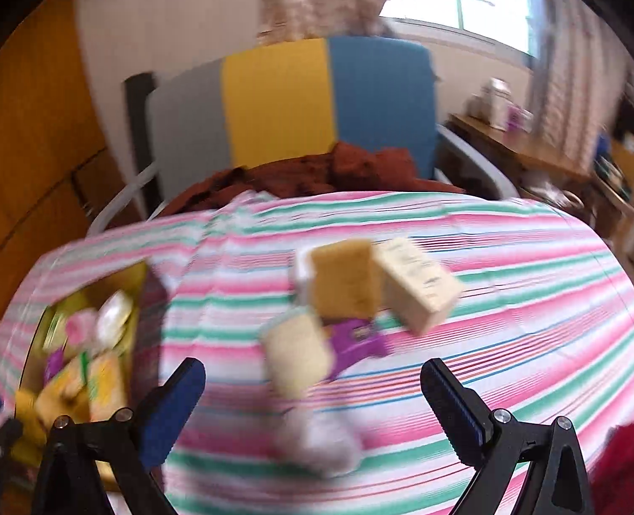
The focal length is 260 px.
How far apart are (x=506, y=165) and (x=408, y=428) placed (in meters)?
0.93

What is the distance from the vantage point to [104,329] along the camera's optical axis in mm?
237

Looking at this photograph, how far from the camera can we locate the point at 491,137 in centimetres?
70.1

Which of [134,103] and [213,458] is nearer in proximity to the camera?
[213,458]

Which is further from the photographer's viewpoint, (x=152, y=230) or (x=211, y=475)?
(x=152, y=230)

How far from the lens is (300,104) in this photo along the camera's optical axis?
0.78 metres

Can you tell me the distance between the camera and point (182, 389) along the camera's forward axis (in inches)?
3.14

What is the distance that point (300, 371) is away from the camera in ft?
0.61

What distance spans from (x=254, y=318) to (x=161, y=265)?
0.675ft

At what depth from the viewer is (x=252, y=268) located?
328mm

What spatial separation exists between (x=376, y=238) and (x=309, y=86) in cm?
68.8

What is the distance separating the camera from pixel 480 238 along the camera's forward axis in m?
0.34

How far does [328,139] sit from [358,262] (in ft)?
2.48

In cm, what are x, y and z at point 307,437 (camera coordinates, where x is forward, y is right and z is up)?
(14.8, -0.6, -12.3)

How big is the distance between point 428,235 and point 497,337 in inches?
6.96

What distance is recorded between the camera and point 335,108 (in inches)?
30.69

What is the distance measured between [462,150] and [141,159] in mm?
1301

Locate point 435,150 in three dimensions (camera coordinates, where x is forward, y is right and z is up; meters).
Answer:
(0.831, 0.434, 0.403)

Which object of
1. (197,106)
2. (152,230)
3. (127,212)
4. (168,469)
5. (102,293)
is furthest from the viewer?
(127,212)

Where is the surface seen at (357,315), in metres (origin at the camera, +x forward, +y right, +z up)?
(0.220, 0.035, -0.050)

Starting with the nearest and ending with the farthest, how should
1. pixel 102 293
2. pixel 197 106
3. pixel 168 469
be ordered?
1. pixel 168 469
2. pixel 102 293
3. pixel 197 106

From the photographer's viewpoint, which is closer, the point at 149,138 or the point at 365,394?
the point at 365,394

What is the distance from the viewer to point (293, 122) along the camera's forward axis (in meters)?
0.81
